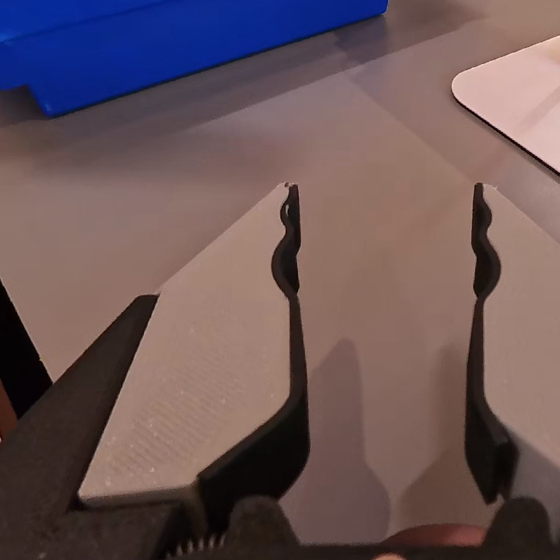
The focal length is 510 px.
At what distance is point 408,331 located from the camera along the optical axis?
0.219 meters

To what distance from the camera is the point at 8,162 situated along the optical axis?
30.5 centimetres

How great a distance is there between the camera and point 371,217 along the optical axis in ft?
0.856

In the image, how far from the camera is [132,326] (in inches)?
3.68

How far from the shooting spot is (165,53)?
33.0 cm

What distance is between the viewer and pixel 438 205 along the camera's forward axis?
0.859 feet

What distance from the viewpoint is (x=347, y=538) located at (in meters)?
0.175

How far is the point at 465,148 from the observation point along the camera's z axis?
29.0cm
